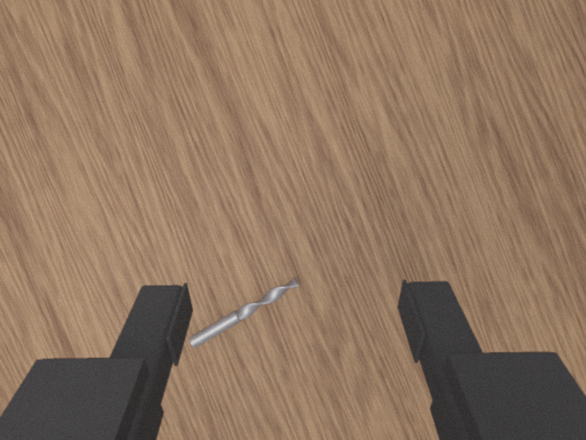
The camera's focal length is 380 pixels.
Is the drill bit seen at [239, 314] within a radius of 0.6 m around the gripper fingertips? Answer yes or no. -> Yes
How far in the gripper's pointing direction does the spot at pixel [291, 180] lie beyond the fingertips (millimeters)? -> 249 mm
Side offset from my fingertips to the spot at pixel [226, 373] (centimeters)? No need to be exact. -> 6 cm left
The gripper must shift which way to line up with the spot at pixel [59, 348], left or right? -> Left
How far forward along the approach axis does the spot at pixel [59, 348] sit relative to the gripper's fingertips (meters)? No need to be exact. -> 0.16 m
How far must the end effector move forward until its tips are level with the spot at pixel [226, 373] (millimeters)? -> 148 mm
